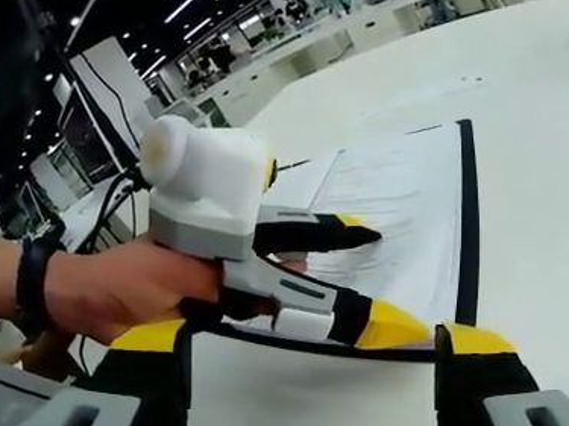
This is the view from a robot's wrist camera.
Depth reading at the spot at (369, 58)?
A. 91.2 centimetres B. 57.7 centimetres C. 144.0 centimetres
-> A
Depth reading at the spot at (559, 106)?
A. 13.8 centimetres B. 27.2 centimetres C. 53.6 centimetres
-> B
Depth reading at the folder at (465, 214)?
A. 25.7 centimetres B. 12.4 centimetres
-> A
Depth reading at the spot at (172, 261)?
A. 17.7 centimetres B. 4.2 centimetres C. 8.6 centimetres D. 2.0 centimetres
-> A
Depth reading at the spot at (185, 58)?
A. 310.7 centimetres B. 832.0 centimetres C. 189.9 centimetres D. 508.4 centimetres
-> D
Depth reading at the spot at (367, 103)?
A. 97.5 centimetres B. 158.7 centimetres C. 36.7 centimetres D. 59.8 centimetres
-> D
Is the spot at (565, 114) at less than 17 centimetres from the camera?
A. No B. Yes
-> A
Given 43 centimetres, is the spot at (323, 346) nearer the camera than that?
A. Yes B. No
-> A
